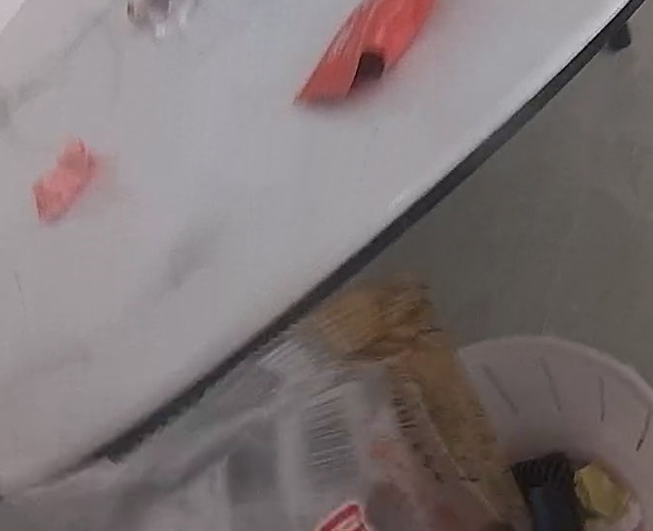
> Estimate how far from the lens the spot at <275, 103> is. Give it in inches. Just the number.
11.7
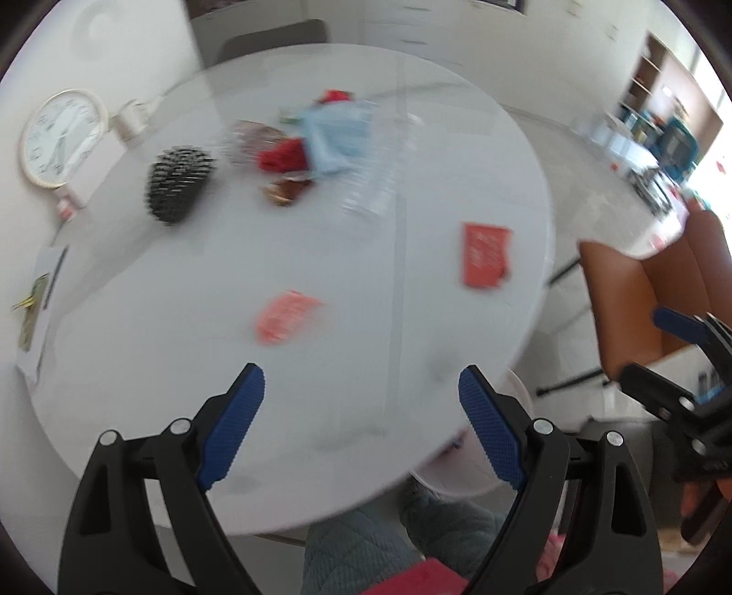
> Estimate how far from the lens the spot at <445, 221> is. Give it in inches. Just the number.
12.4
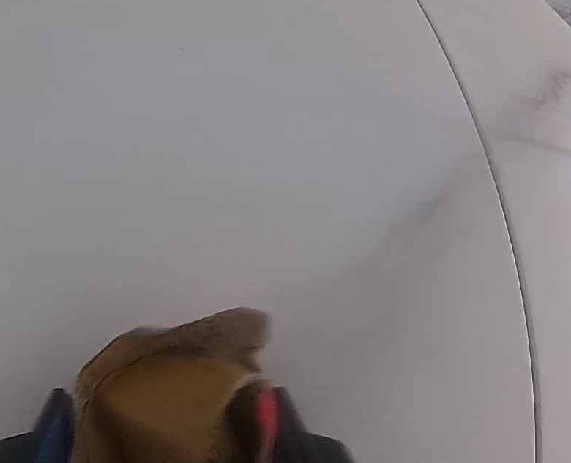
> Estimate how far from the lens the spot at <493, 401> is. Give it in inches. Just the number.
5.5
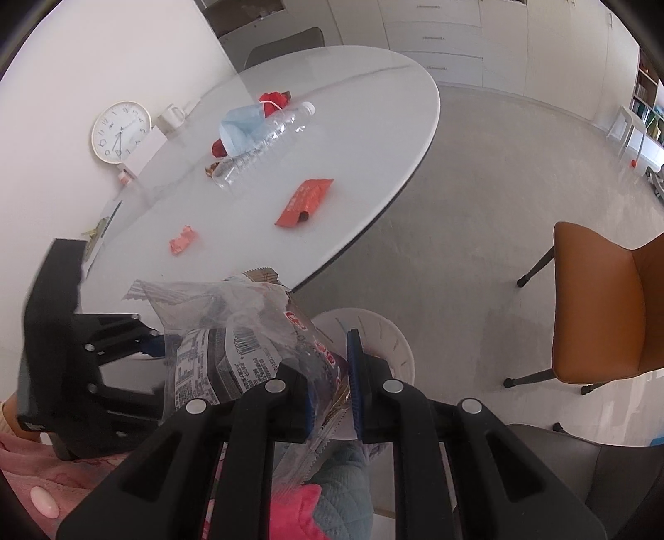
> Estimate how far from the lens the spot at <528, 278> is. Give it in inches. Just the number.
31.4
